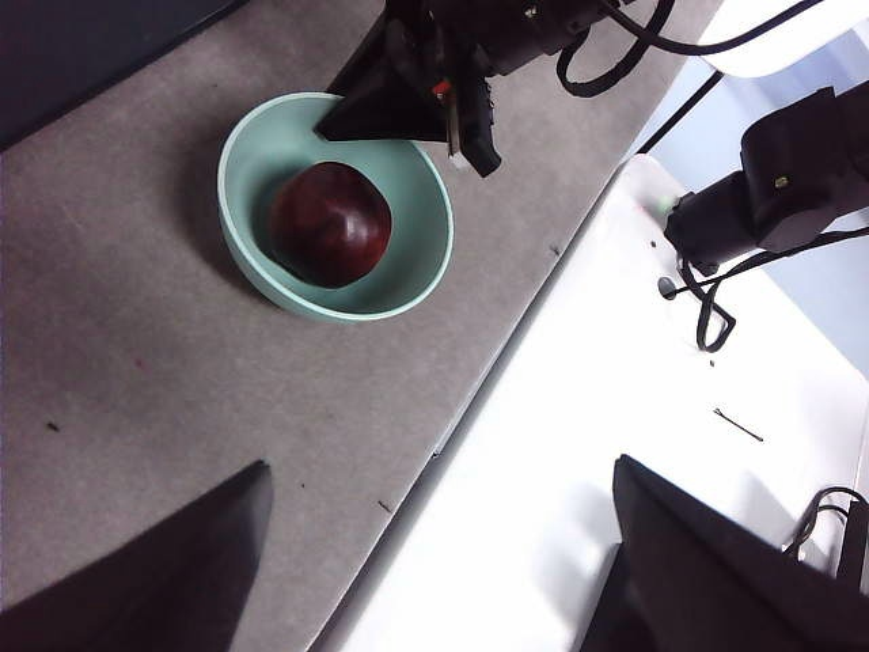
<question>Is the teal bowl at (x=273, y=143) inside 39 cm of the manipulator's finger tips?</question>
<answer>Yes.</answer>
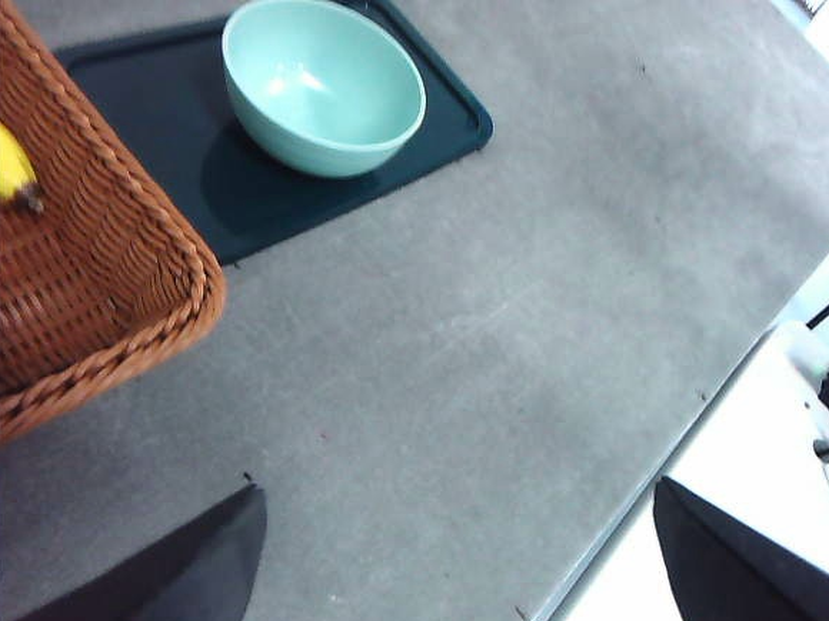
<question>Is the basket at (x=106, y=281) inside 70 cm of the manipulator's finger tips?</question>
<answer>Yes.</answer>
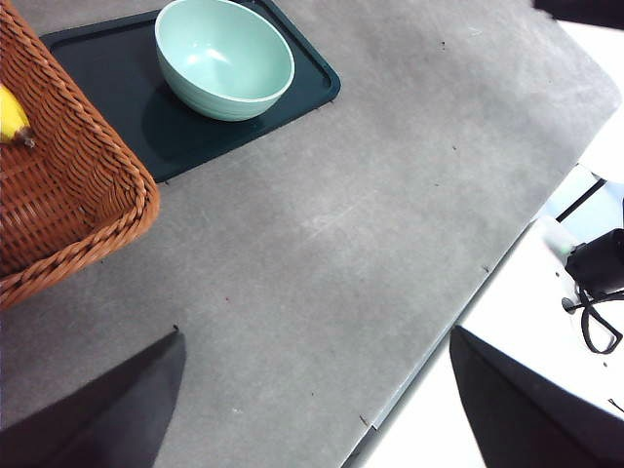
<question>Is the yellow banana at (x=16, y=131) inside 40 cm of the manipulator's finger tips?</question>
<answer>Yes.</answer>
